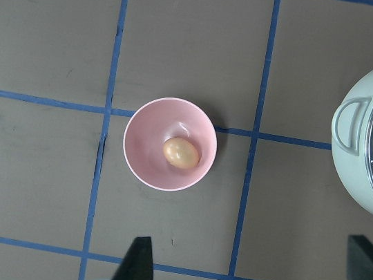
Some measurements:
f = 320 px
> Left or right of the claw is the egg located at 182,153? Reply in plain English.
Hmm, left.
> What is the forward (approach-axis) distance from the jaw tips to the egg located at 182,153, in inches? Reply in plain English.
Roughly 12.5 inches ahead of the tips.
> Checking: how far is the pot located at 351,162 from my camera right now, in inches? Reply in plain English.
Approximately 16.6 inches.
> what's the side-to-side gap from the fingers to the pot located at 351,162
Give it in inches. Reply in plain English.
Roughly 6.2 inches right for the pot located at 351,162.
